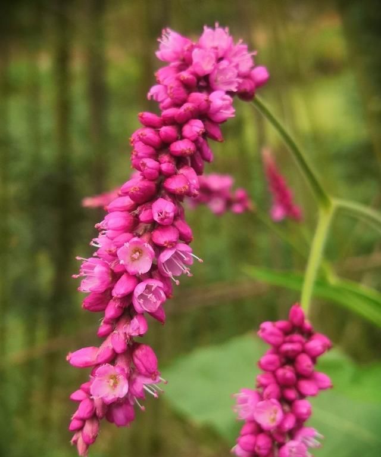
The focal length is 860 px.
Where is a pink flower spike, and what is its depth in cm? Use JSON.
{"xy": [279, 192], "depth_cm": 16.1}
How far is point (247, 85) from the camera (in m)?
0.114
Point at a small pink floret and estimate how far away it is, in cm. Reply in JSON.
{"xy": [109, 384], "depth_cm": 9.4}
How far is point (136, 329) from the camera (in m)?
0.095
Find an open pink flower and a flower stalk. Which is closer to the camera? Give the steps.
Open pink flower: pixel (175, 260), depth ≈ 10.0 cm
Flower stalk: pixel (316, 255), depth ≈ 12.3 cm
Depths: 10.0 < 12.3
Closer: open pink flower
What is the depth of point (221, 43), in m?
0.109
